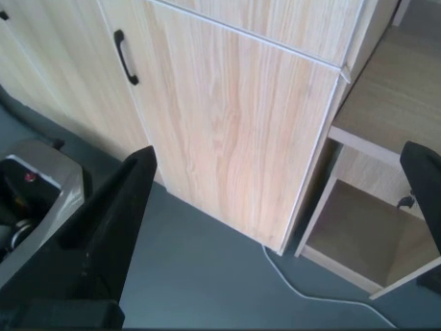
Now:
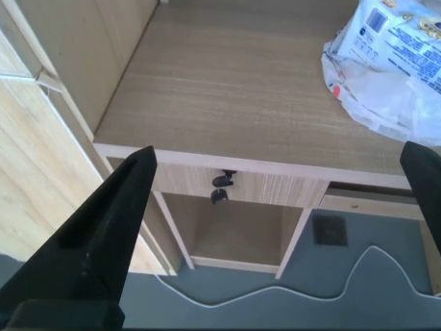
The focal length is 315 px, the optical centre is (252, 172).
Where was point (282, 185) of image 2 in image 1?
out of view
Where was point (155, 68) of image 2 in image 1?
[384, 81]
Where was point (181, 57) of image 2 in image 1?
[407, 77]
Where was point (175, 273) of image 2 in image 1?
[281, 254]
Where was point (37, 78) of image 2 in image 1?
[342, 69]
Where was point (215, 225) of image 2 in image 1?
[334, 227]
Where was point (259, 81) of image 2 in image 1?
out of view
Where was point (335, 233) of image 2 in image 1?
out of view
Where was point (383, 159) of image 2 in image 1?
out of view
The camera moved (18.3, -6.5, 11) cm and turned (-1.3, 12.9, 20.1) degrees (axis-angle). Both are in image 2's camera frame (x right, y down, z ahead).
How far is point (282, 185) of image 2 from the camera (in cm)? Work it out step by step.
Same point in image 1: out of view, so can't triangulate
Depth by eye ≈ 46.2 cm
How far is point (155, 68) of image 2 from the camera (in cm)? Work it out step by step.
Same point in image 1: (384, 81)
Lens distortion: small
With the camera's turn undone = (384, 81) rotated by (1.3, -12.9, -20.1) degrees = (271, 52)
Shift in x = 271 − 155 = 116 px
Pixels from centre = 271 − 252 = 19 px
Depth = (focal length × move right − pixels from centre × move ahead) / shift = (315 × 18.3 − 19 × 11) / 116 = (5764.5 − 209) / 116 = 5555.5 / 116 = 47.9 cm
